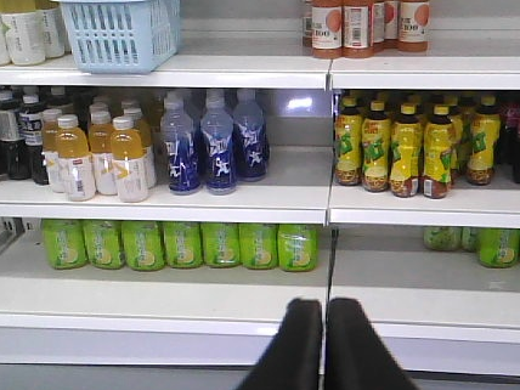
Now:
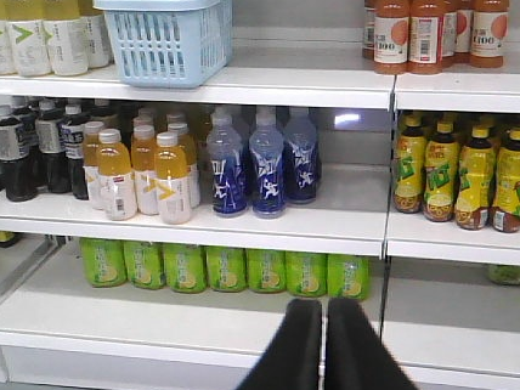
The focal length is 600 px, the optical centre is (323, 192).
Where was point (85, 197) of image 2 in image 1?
[45, 182]
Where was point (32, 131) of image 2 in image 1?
out of view
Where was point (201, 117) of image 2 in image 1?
[153, 104]
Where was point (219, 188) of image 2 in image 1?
[174, 168]
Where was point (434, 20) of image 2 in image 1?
[364, 9]
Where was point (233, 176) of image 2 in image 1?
[187, 156]
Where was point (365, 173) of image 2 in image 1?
[310, 153]
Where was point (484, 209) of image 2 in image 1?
[415, 178]
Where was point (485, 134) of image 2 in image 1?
[413, 110]
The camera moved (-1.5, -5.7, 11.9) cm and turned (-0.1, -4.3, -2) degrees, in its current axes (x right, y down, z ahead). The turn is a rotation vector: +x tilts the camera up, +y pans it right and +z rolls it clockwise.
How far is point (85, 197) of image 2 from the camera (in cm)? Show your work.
Match in image 1: (45, 182)
Lens distortion: small
With the camera's turn undone = (45, 182) rotated by (0.1, 4.3, 2) degrees = (98, 173)
Disparity in y = 173 - 197 = -24 px
Pixels from centre = 173 - 192 = -19 px
Depth = (focal length * move down - pixels from centre * move ahead) / disparity = (600 * (-5.7) - (-19) * 11.9) / (-24) = (-3420 - (-226.1)) / (-24) = -3193.9 / (-24) = 133.1 cm
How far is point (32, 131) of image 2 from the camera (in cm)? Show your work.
Match in image 1: out of view, so can't triangulate
Depth: about 132.8 cm
